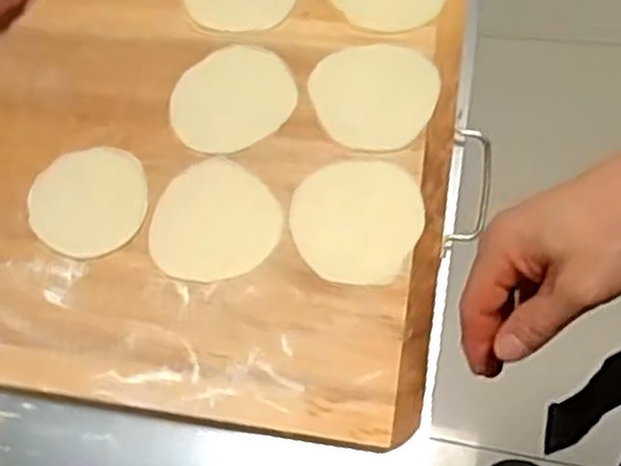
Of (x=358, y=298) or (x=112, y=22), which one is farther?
(x=112, y=22)

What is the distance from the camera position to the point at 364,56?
64.7 cm

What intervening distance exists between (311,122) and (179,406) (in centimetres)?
24.3

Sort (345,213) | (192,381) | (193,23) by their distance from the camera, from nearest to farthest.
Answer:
1. (192,381)
2. (345,213)
3. (193,23)

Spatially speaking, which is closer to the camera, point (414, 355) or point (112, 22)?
point (414, 355)

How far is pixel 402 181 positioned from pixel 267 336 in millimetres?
156

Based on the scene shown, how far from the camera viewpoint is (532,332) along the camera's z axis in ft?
1.435

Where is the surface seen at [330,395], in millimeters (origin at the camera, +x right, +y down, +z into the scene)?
(13, 112, 540)

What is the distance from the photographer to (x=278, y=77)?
2.094 feet

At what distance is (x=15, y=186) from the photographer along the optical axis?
0.608m

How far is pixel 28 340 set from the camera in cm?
56.1

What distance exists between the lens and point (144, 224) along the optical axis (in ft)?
1.944

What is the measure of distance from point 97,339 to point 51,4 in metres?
0.318

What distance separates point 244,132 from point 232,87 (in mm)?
43

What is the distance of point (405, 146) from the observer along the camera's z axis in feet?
2.020

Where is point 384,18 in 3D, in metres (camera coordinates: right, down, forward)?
(0.058, -0.174, 0.662)

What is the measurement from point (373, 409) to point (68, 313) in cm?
23.3

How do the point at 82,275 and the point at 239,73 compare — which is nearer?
the point at 82,275

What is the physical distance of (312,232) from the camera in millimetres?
596

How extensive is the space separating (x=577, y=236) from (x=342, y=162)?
230 millimetres

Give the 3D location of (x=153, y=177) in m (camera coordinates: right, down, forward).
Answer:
(-0.123, -0.044, 0.607)

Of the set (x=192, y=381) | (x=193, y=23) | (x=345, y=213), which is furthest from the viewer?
(x=193, y=23)

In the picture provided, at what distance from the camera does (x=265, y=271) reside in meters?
0.571
